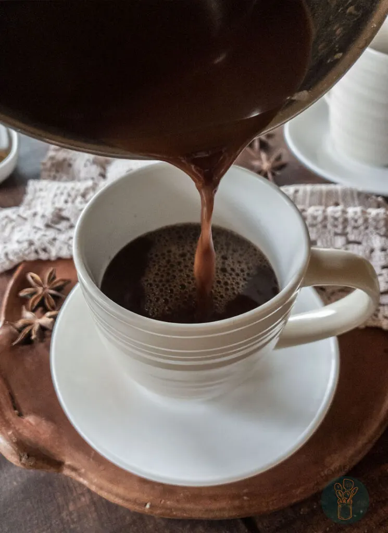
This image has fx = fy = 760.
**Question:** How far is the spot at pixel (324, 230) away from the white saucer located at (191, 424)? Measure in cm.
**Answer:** 14 cm

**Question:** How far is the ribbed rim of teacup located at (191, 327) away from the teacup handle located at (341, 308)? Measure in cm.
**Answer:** 8 cm

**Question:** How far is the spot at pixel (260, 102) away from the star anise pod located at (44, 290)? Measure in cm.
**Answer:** 15 cm

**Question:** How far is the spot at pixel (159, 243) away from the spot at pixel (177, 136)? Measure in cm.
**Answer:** 9 cm

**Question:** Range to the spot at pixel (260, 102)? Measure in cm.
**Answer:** 29 cm

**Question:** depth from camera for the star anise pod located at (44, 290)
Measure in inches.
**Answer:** 15 in

